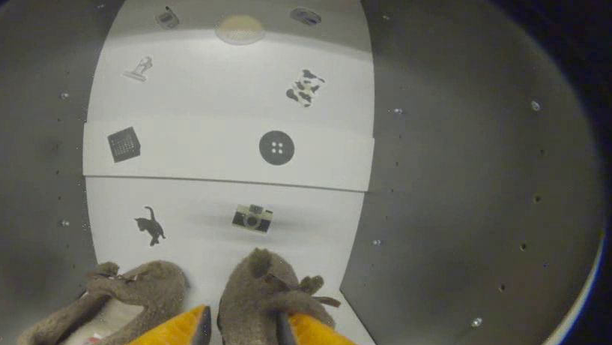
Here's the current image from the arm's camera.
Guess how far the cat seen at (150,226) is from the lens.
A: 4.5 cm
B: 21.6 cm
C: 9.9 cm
B
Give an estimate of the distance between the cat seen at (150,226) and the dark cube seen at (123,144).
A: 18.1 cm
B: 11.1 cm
B
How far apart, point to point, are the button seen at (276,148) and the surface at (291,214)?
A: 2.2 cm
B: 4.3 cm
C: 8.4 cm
C
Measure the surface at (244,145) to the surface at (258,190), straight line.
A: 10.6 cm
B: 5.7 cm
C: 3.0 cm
B
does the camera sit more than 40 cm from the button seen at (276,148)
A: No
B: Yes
A
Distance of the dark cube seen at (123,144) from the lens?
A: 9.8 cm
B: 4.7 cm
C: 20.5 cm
C
